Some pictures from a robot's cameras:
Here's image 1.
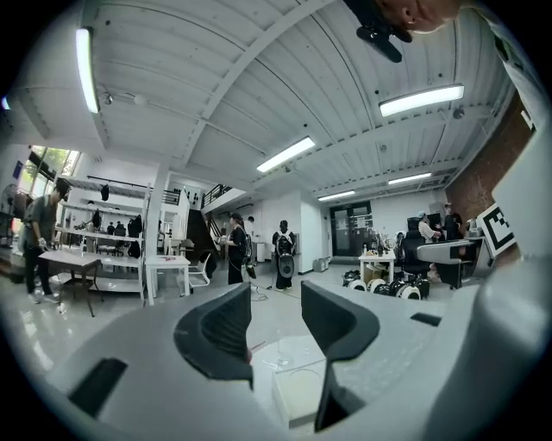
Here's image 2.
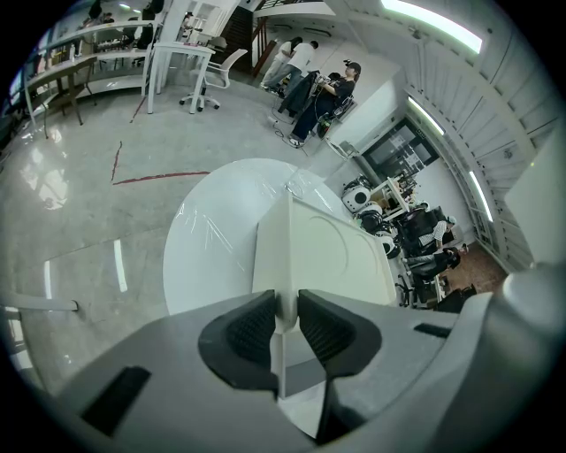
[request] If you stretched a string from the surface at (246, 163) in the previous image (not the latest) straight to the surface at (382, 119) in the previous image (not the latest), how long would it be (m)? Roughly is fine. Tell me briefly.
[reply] About 2.9 meters.
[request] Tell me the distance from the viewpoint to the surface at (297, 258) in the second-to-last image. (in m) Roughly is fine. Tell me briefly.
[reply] Estimated at 4.0 meters.
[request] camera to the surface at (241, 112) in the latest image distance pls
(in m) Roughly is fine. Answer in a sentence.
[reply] I'd estimate 1.7 meters.
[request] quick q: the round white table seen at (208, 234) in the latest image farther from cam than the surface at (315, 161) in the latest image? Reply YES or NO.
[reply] NO
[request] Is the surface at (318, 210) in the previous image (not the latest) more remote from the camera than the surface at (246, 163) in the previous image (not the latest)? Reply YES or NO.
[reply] YES
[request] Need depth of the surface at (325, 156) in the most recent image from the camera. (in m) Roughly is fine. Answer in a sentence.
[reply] I'd estimate 0.2 meters.
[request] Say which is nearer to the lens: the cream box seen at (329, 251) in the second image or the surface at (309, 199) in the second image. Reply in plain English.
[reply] The cream box seen at (329, 251) in the second image, I think.
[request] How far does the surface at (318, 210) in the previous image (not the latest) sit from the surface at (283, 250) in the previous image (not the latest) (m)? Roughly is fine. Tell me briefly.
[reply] Straight line: 3.0 meters.
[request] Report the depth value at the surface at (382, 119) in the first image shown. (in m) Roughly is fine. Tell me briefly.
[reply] Depth: 1.5 meters.
